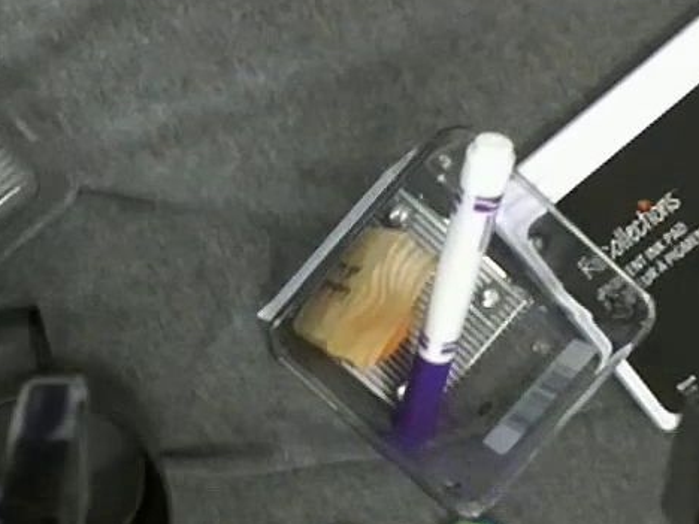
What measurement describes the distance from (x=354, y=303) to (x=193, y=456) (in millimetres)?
103

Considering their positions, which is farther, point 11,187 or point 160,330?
point 160,330

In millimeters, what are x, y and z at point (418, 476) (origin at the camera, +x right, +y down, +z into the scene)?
(24, 76, 393)

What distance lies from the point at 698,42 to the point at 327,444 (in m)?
0.221

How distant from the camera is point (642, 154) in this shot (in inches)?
18.41

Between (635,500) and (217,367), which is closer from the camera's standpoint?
(217,367)

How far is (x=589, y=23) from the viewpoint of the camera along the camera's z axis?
0.470 m

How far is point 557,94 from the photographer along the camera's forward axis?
46.9 cm

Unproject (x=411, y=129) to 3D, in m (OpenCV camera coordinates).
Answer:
(0.024, -0.054, 0.459)

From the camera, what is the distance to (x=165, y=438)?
445 mm

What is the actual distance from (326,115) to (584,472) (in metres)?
0.188

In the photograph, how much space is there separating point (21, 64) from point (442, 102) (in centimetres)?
17.1

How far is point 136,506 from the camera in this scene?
41.4 cm

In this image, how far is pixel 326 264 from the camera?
404 millimetres

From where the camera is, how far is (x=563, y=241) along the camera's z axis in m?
0.410

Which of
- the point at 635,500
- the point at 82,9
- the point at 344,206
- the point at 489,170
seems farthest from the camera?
the point at 635,500

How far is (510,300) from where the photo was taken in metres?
0.437

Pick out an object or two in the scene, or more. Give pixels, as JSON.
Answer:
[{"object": "open clear case", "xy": [523, 433]}]
